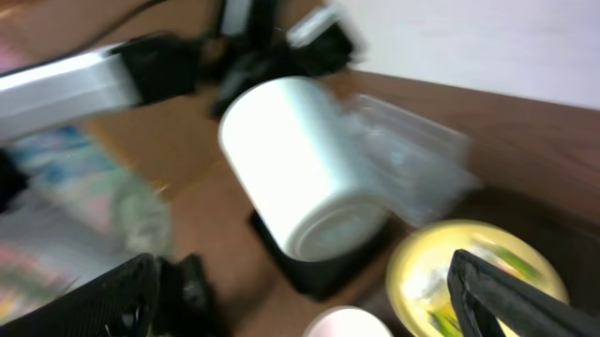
In this picture, how far from the camera is the spot at pixel 484,242?
(A) 41.8 centimetres (B) 80.5 centimetres
A
What's the distance from my viewpoint to the spot at pixel 377,109?
(A) 31.5 centimetres (B) 67.0 centimetres (C) 302.8 centimetres (D) 142.4 centimetres
B
Which is at a greater distance from the camera, the spot at pixel 572,257 or the spot at pixel 594,140?
(A) the spot at pixel 594,140 (B) the spot at pixel 572,257
A
Which is closer: the spot at pixel 142,78, the spot at pixel 497,303?
(A) the spot at pixel 497,303 (B) the spot at pixel 142,78
A
For this image, determine the depth of the spot at pixel 356,80.
(A) 102.8 centimetres (B) 178.6 centimetres (C) 539.1 centimetres (D) 310.3 centimetres
A
